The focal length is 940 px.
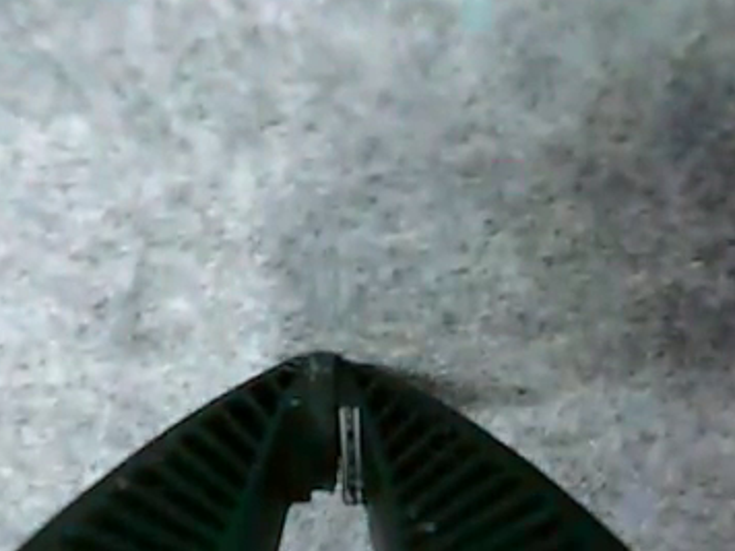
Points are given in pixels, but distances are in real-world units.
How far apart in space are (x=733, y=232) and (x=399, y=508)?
6.5cm

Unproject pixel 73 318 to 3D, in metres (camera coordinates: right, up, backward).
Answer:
(-0.044, -0.006, -0.141)

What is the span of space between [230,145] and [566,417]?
6.7 cm

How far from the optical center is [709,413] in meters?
0.146

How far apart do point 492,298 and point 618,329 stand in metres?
0.019

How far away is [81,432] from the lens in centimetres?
15.3

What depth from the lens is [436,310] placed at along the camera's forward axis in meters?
0.139

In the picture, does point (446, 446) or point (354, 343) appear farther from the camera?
point (354, 343)

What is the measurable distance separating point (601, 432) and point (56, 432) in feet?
0.282

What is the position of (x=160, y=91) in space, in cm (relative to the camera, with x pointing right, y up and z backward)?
(-2.8, 2.5, -12.4)

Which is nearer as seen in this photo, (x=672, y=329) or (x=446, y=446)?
(x=446, y=446)

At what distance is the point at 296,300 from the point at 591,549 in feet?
0.202

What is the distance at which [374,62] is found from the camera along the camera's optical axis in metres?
0.121

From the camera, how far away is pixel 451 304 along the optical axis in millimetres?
139

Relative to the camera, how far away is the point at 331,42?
12.0cm

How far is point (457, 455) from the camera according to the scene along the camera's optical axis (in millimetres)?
108

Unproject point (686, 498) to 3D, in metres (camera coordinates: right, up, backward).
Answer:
(0.051, -0.036, -0.155)

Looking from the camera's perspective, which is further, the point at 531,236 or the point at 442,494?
the point at 531,236

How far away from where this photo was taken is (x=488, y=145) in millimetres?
126

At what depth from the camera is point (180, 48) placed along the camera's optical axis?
0.121m
